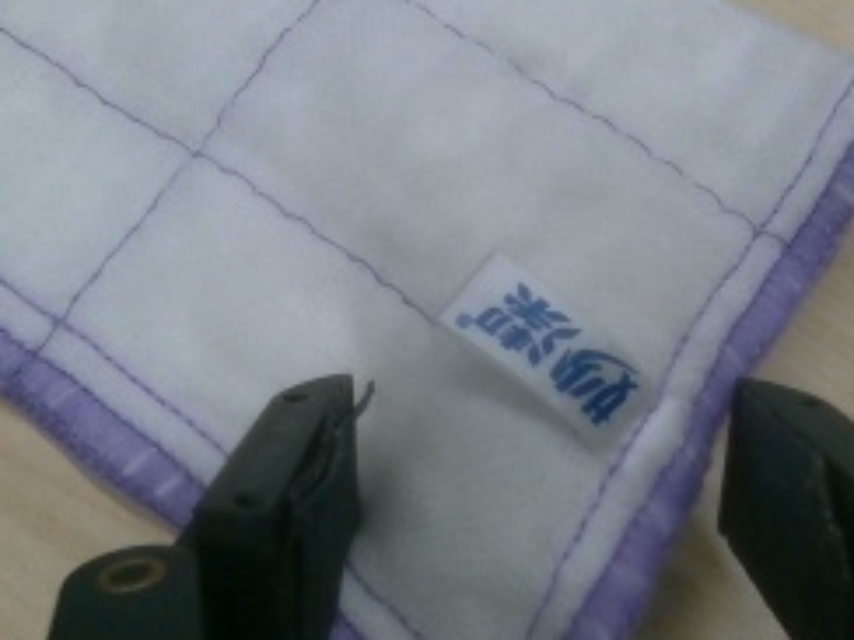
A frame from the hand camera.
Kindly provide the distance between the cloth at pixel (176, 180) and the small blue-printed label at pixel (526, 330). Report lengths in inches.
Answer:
2.6 inches
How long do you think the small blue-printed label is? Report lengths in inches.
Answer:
1.1 inches
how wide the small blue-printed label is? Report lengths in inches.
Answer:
0.5 inches
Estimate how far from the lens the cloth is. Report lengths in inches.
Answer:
4.9 inches
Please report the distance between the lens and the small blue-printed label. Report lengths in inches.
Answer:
3.9 inches
